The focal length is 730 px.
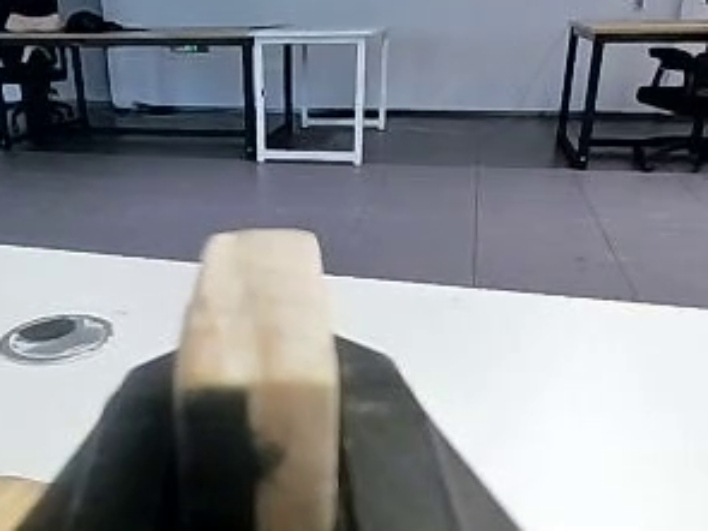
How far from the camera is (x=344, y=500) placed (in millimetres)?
65

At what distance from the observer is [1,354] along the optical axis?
312mm

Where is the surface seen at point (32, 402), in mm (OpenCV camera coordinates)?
(-127, 54, 278)

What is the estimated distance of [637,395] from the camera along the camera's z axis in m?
0.285

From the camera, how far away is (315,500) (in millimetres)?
63

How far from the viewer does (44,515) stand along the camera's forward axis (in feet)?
0.210

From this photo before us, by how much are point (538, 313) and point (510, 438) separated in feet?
0.326

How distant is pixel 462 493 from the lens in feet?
0.218

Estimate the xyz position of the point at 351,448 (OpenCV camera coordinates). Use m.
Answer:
(0.000, 0.017, 0.068)

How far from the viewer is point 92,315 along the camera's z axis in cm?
34.3

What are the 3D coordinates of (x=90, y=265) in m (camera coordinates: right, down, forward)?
(-0.148, 0.000, 0.395)

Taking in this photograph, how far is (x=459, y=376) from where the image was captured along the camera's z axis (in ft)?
0.966

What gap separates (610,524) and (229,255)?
18.3 centimetres

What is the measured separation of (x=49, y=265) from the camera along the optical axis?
397mm
